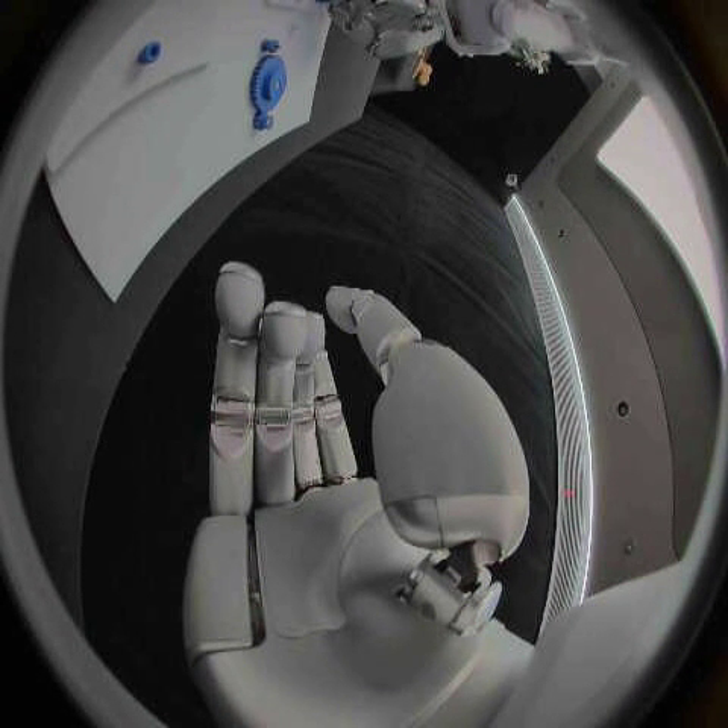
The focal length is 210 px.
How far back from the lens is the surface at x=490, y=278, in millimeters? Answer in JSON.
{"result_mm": 1314}
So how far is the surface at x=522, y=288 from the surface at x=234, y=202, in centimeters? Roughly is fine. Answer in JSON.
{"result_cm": 229}
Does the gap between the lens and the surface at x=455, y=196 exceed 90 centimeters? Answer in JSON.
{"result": true}
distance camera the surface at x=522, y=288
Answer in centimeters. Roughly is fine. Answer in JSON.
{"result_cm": 158}
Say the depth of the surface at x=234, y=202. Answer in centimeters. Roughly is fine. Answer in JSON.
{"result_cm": 23}
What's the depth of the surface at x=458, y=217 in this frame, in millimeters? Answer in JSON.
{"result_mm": 1463}
